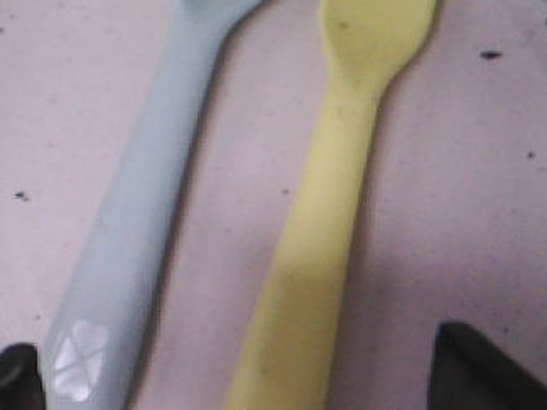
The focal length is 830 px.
> What's the range from the camera to the fork located at (345, 205)? Give it in centimeters. Return JSON.
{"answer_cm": 18.1}
> How far back from the lens is the surface at (414, 12)? Give it in centimeters. Return JSON.
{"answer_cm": 18.3}
> what is distance of the surface at (340, 267) to the camera
Give it in centimeters. Return JSON.
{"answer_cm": 18.0}
